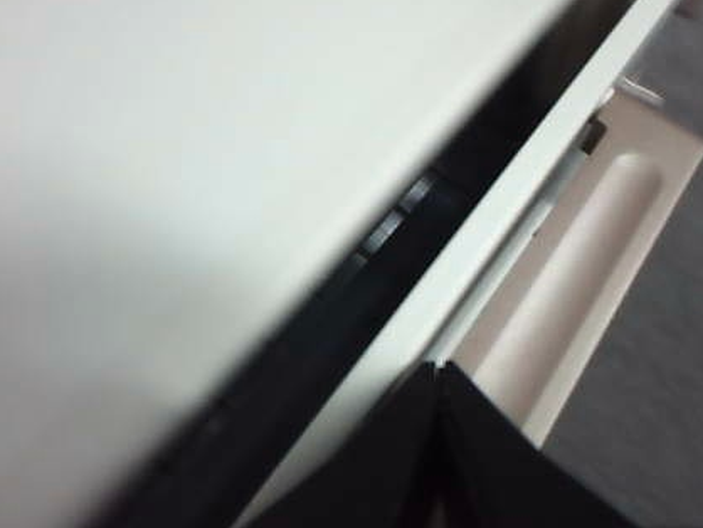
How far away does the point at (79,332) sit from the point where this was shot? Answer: about 13.1 cm
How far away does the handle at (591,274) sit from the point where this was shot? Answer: about 15.1 cm
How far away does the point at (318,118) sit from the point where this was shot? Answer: about 15.0 cm
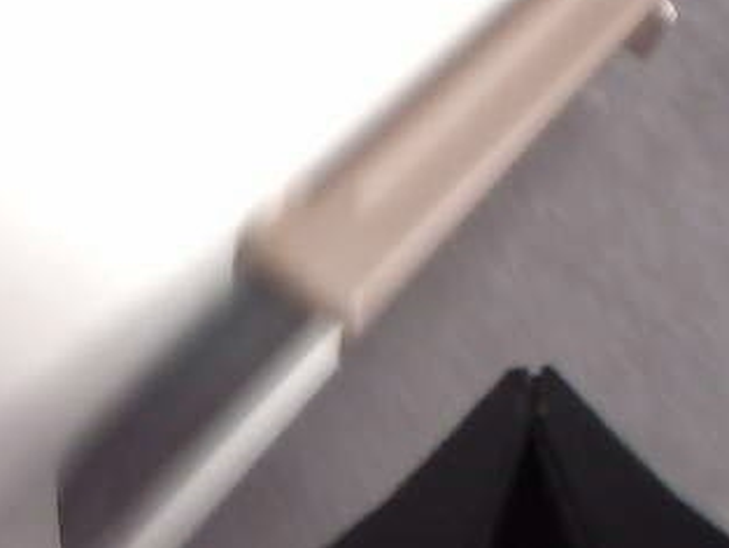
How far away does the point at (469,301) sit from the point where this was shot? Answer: about 43.2 cm
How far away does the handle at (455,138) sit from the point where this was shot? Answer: about 22.6 cm
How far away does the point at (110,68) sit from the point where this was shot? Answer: about 20.1 cm
